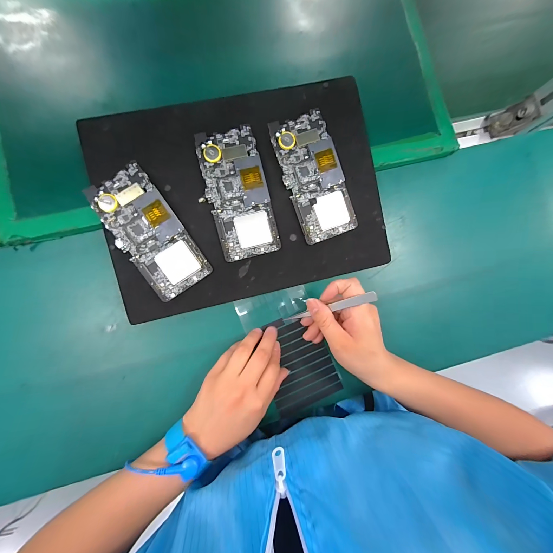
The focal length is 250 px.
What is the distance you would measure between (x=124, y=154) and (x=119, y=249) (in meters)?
0.109

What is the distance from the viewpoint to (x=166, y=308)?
0.309 meters

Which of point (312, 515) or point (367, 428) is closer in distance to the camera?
point (312, 515)

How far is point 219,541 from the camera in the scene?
0.581 feet

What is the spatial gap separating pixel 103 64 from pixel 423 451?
0.860 m

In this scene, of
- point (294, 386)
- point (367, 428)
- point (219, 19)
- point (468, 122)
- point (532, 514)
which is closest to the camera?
point (532, 514)

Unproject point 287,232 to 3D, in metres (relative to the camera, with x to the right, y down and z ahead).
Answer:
(0.014, -0.058, 0.319)

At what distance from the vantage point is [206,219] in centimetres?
30.6

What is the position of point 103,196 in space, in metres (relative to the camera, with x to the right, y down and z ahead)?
(-0.198, -0.092, 0.281)

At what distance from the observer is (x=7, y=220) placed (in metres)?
0.287

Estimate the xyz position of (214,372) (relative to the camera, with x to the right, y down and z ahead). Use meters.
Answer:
(-0.069, 0.108, 0.275)

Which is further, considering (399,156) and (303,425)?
(399,156)

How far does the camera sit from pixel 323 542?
152 millimetres

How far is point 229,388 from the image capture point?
25.6cm

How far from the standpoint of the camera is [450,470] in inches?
7.88

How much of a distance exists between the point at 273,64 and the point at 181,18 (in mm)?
252

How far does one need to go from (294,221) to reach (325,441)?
24.2 centimetres

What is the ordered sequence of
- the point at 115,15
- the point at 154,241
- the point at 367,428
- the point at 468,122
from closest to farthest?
the point at 367,428
the point at 154,241
the point at 468,122
the point at 115,15

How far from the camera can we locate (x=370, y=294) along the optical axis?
25.6 centimetres

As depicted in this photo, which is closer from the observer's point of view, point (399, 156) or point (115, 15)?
point (399, 156)

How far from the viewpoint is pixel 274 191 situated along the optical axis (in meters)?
0.309

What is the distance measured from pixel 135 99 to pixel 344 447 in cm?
81.6

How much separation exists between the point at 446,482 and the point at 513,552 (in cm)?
4.4
